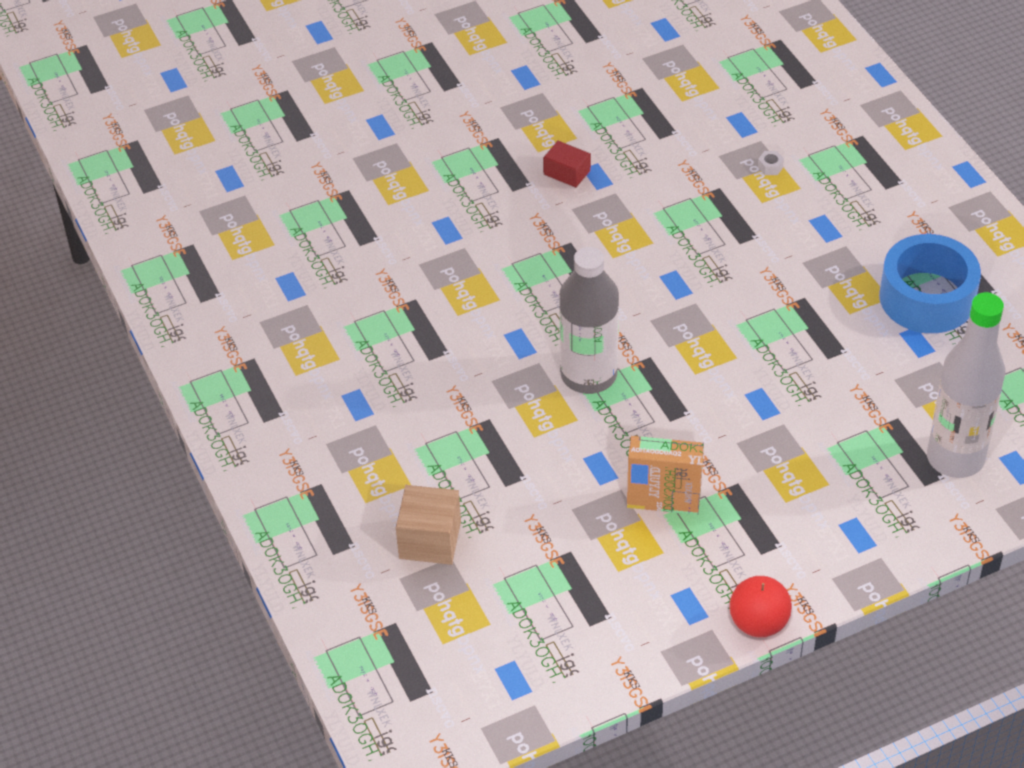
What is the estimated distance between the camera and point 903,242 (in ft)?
7.79

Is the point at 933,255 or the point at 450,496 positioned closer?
the point at 450,496

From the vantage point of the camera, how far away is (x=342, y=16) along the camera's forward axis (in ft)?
8.90

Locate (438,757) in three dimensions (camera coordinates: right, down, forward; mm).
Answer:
(-68, 348, 2029)

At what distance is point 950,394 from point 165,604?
1.25 m

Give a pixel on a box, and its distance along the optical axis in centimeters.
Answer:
(664,475), 216.0 centimeters

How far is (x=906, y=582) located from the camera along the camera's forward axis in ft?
7.03

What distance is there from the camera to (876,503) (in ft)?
7.24

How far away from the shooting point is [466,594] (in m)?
2.15

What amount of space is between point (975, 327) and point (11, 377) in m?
1.65

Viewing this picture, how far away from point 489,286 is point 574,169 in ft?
0.60

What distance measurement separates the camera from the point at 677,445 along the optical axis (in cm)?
215.5

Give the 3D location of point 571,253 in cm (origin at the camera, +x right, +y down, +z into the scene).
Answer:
(6.7, -14.6, 244.2)

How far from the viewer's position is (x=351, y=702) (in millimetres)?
2070

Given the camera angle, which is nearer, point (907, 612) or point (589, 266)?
point (589, 266)

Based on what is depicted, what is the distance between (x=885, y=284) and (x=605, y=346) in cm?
32.7

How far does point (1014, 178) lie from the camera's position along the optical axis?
3.45 metres

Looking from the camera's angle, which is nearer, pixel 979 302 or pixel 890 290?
pixel 979 302
